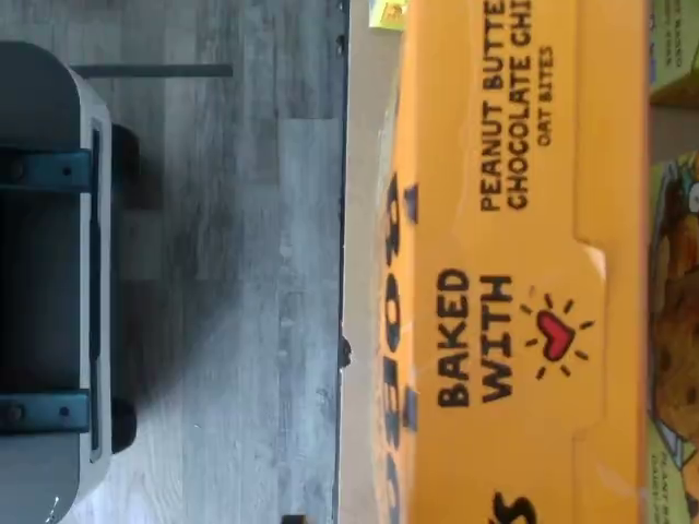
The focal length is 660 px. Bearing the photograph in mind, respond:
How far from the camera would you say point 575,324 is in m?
0.135

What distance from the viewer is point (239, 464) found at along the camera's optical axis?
993mm

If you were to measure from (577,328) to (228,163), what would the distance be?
0.928 m

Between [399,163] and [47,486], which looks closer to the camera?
[399,163]

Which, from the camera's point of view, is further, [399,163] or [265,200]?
[265,200]

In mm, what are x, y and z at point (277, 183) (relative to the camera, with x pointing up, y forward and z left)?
(139, 1014, 125)

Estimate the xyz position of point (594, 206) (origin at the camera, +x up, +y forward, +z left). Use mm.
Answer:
(14, 136, -48)

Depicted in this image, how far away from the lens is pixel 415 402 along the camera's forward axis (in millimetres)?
134

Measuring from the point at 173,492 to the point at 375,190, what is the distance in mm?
841

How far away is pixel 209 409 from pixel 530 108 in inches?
36.58

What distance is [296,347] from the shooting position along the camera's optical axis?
39.54 inches

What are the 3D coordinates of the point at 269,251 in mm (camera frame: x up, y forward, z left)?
(34, 1009, 138)

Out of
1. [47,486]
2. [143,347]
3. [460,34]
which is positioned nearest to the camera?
[460,34]

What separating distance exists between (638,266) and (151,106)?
985 mm

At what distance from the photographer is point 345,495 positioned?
280 millimetres

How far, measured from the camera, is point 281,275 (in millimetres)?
1008

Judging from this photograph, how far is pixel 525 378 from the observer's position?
0.135 metres

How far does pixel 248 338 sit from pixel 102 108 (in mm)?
404

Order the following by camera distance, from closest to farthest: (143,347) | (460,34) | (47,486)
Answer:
(460,34) < (47,486) < (143,347)

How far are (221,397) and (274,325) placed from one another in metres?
0.134

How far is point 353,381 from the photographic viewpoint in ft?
0.926

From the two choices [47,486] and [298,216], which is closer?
[47,486]

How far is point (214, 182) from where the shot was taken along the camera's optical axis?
39.75 inches
